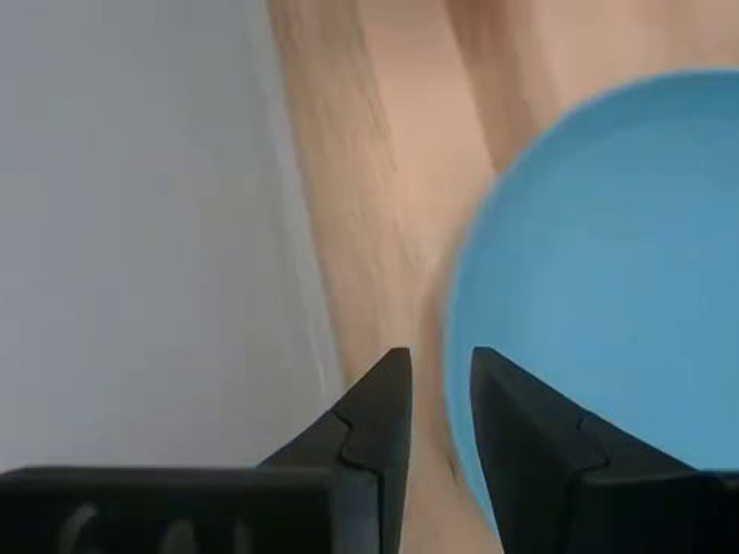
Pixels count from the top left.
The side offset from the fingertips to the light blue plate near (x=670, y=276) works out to 122 mm right.
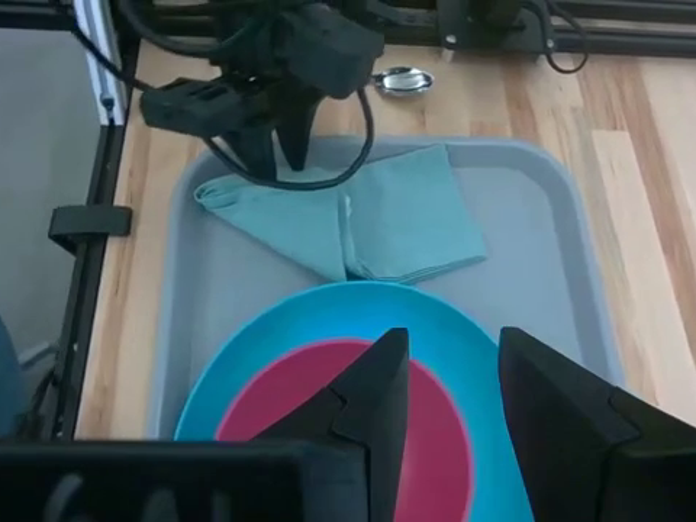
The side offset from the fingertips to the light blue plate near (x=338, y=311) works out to 65 mm left.
